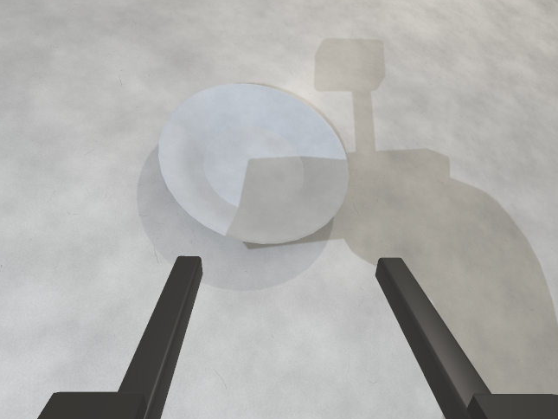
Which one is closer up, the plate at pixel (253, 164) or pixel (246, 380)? pixel (246, 380)
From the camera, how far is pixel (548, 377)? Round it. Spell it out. ten inches
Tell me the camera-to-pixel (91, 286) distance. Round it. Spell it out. eight inches
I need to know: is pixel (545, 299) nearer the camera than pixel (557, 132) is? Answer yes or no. yes
